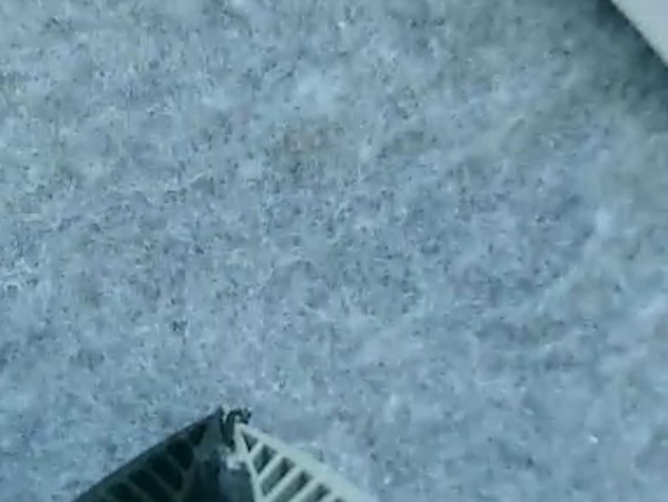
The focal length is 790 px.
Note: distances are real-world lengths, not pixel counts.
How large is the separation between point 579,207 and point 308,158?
0.047 meters

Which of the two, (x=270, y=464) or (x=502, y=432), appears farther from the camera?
(x=502, y=432)

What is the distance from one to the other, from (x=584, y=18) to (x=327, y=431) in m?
0.084

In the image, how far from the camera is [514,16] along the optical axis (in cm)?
14.7

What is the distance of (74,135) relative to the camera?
0.150m

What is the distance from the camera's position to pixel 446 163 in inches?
5.64

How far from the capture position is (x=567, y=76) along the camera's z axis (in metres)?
0.144

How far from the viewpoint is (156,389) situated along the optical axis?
139 millimetres

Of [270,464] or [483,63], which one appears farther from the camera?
[483,63]

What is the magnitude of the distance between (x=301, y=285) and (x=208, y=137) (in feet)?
0.109

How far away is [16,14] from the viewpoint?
155 mm

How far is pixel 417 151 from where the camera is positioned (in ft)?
0.473

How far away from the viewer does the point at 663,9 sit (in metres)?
0.142

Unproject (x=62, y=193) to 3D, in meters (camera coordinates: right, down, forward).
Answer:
(-0.052, -0.011, 0.148)

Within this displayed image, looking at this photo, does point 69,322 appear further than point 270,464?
Yes

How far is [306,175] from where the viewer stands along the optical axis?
5.70 inches

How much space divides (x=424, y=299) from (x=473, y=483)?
3.2 centimetres

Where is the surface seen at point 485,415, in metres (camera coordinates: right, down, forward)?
(0.025, 0.028, 0.135)

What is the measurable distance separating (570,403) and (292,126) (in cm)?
6.8

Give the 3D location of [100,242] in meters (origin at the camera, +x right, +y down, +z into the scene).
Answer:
(-0.044, -0.002, 0.145)

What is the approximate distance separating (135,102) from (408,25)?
5.2 centimetres
